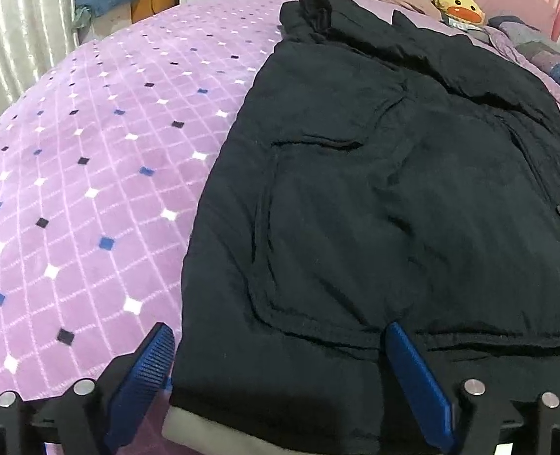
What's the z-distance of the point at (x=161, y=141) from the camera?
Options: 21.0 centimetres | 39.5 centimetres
21.0 centimetres
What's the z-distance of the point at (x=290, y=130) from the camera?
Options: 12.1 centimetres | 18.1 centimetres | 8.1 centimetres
18.1 centimetres
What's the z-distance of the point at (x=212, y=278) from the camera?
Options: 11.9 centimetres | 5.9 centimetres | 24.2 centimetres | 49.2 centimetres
11.9 centimetres
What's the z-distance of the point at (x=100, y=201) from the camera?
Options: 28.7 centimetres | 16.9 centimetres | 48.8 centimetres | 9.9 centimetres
16.9 centimetres
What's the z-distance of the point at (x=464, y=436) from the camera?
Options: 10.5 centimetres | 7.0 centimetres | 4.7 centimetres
4.7 centimetres
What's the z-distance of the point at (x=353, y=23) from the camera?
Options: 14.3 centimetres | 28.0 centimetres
28.0 centimetres
